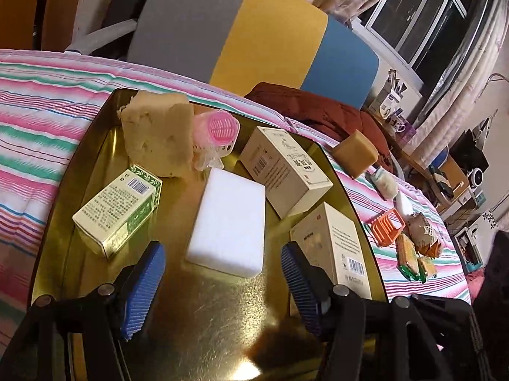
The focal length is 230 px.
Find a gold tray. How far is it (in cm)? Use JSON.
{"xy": [220, 338], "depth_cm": 13.9}
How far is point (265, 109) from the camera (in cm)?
43.4
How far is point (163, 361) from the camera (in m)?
0.114
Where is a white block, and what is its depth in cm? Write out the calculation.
Position in the image: (228, 231)
Edge pixels: (197, 213), (264, 232)
Apparent span = sqrt((264 - 197)**2 + (232 - 213)**2) = 70 px
Actual span ~ 5.8 cm
Depth = focal length * actual span / apparent span = 230 * 5.8 / 70 = 19.1 cm
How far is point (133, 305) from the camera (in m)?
0.069
